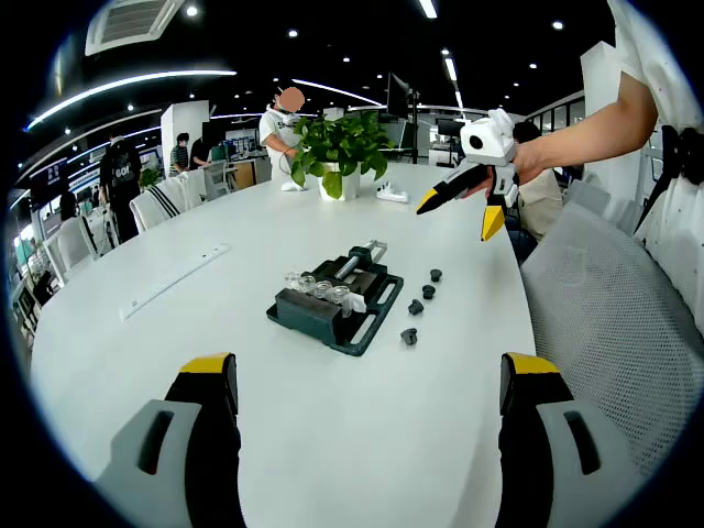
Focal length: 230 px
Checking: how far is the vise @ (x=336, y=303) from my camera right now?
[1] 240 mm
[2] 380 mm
1
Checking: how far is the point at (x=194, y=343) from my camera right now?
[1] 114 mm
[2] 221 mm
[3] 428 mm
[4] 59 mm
2
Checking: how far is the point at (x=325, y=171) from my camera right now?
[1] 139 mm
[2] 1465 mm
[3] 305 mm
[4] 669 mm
4
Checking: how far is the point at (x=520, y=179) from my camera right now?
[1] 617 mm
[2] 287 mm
2
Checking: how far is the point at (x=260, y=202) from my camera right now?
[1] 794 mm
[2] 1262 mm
1
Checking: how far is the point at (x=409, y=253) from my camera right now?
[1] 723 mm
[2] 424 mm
2
